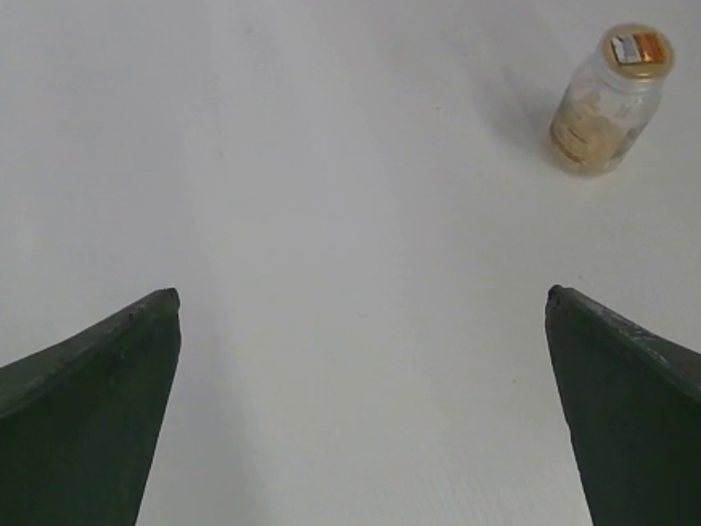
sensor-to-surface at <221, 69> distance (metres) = 0.434
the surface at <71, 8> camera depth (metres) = 0.457
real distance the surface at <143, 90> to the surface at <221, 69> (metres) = 0.054
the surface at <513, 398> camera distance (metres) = 0.345
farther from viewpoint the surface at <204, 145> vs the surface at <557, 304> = surface at <204, 145>
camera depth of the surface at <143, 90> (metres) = 0.428
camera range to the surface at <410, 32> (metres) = 0.442
